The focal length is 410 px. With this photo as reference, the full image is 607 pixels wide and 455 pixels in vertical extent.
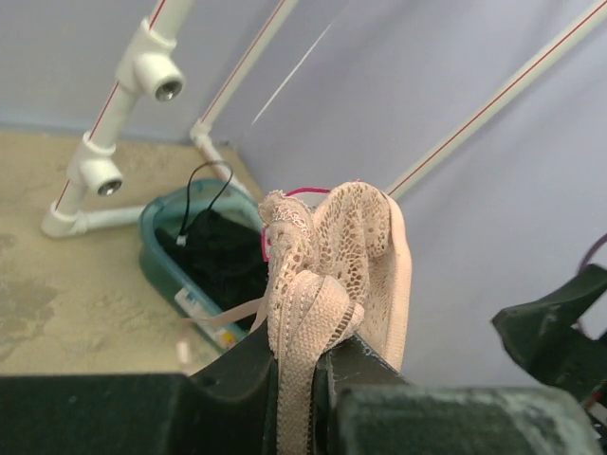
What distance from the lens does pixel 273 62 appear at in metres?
0.855

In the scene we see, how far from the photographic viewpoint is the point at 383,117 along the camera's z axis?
2.625ft

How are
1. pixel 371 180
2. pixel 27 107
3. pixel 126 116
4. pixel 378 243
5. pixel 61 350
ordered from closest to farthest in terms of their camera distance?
pixel 378 243 → pixel 126 116 → pixel 61 350 → pixel 27 107 → pixel 371 180

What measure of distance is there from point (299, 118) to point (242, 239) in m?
0.360

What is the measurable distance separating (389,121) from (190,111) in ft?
1.302

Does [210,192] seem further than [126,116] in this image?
Yes

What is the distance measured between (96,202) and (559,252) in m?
0.736

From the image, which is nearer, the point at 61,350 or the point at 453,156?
the point at 61,350

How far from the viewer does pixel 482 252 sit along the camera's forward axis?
2.335ft

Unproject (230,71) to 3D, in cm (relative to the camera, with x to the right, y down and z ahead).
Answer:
(-13.9, -30.2, 80.1)

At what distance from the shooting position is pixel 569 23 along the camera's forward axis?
0.600 metres

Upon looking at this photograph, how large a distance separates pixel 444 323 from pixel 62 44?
76.7 centimetres

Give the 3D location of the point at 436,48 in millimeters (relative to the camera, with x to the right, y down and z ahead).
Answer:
(244, -326, 727)

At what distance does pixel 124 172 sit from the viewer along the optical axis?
0.708 metres

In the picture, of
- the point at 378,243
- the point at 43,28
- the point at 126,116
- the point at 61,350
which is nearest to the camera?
the point at 378,243

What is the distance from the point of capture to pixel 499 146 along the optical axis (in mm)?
681

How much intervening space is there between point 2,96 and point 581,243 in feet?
2.926

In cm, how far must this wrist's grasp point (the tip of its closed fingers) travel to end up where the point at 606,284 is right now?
26.1

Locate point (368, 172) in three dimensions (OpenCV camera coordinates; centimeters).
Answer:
(13.4, -11.3, 82.9)

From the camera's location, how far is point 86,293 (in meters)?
0.536

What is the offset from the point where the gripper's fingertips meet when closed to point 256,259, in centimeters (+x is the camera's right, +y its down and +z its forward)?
(-7.8, 2.5, 52.4)

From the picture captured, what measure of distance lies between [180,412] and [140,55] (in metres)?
0.412

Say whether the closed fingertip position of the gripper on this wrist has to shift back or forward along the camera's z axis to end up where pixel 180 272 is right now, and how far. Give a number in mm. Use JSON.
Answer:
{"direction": "forward", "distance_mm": 393}

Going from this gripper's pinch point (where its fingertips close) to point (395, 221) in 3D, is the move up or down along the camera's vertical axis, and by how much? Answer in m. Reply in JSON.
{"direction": "up", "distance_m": 0.029}

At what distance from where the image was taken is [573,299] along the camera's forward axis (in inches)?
10.85

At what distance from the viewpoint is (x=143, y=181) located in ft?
2.383

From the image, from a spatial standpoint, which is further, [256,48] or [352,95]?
[352,95]
